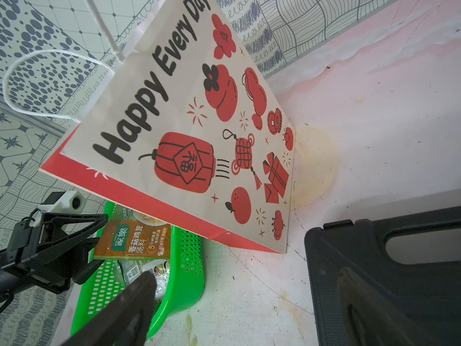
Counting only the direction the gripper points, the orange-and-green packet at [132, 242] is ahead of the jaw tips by 16.8 cm.
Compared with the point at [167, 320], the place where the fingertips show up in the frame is higher.
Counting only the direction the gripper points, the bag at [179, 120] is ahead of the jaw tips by 9.1 cm.
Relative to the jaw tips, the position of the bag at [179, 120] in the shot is higher.
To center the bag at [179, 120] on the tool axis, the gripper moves 5.3 cm left and 5.2 cm up.
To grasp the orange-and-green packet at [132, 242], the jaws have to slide left.
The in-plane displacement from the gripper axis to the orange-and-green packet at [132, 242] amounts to 18.3 cm left and 15.2 cm down.
